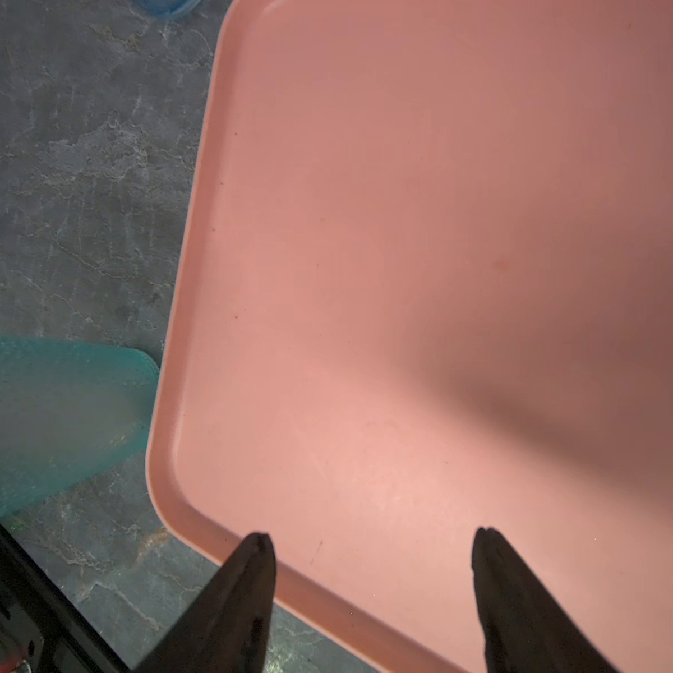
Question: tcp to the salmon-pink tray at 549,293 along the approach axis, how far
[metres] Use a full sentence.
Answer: Moving straight along its axis, the tool tip reaches the level of the salmon-pink tray at 549,293 after 0.072 m.

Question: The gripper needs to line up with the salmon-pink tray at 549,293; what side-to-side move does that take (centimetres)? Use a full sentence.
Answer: Measured sideways from the fingers, the position of the salmon-pink tray at 549,293 is 6.9 cm to the right.

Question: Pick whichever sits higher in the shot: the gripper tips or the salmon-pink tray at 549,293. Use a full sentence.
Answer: The salmon-pink tray at 549,293 is higher in the shot.

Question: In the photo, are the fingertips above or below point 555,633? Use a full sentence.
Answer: The fingertips appear above point 555,633 in the photo.

